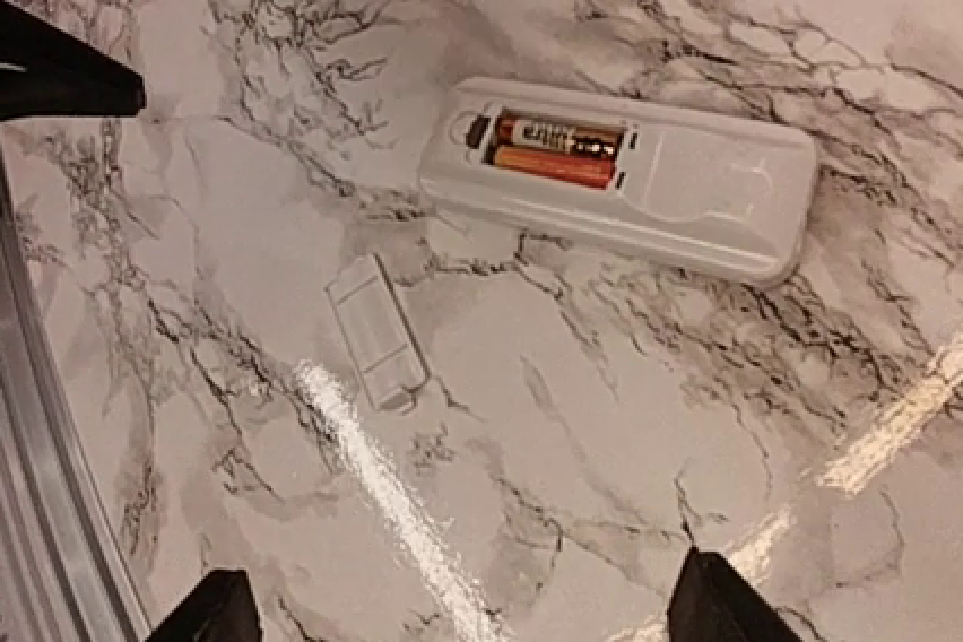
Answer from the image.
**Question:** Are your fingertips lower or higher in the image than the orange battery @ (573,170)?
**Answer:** lower

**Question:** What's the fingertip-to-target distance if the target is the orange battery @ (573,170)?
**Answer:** 17cm

